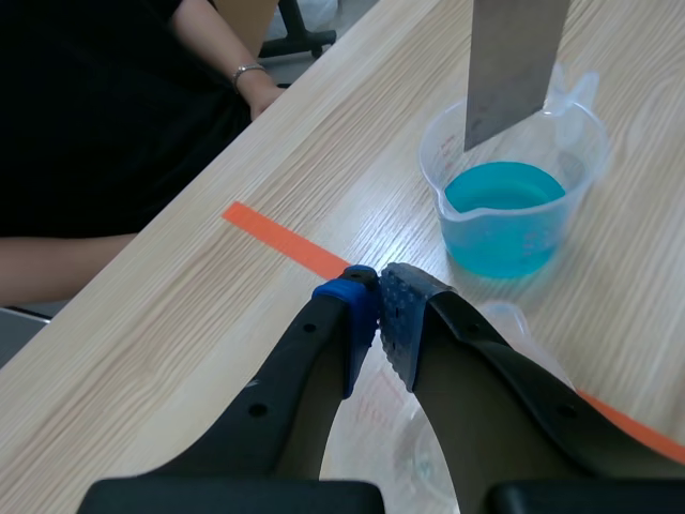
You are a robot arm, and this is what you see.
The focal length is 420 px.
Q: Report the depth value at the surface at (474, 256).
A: 25.7 centimetres
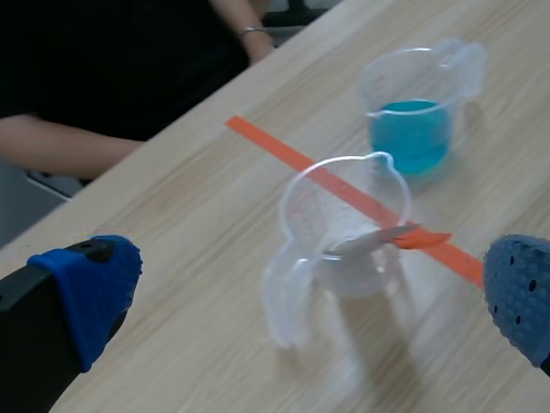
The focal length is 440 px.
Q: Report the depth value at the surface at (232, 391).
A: 33.4 centimetres
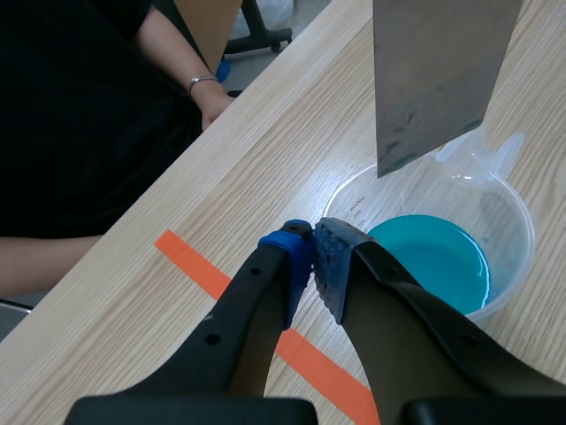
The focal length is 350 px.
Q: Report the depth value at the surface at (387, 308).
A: 8.3 centimetres
